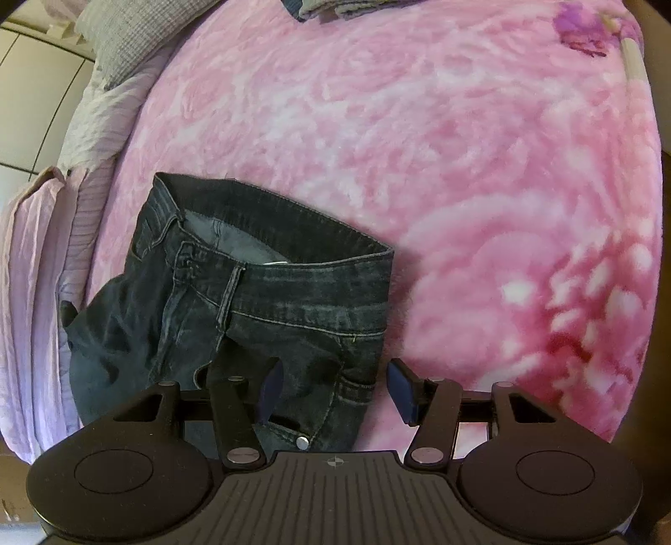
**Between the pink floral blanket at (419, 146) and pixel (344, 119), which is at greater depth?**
Pixel (344, 119).

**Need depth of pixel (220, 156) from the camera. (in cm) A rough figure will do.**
31cm.

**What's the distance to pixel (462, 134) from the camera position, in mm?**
159mm.

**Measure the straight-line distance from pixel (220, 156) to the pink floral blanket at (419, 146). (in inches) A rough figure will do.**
9in.

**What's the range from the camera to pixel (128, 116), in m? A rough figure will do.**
0.52m.

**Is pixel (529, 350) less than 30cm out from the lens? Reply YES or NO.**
YES.

